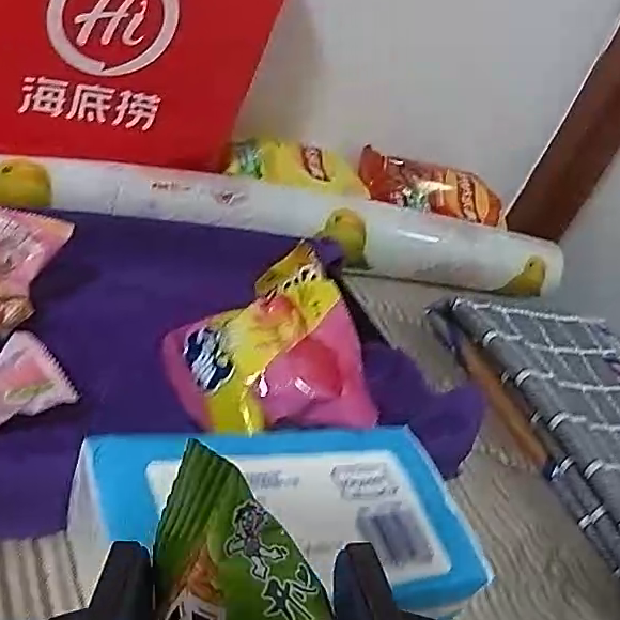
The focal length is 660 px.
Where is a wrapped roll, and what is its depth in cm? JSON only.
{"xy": [61, 187], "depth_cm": 38.8}
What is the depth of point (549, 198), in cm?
73.2
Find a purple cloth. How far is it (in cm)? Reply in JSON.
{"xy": [104, 305], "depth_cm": 39.4}
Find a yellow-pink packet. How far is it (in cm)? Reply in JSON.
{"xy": [285, 358], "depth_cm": 30.3}
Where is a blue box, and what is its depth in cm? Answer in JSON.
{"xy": [307, 497], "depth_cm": 25.2}
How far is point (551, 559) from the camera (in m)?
0.36
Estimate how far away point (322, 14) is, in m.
0.52
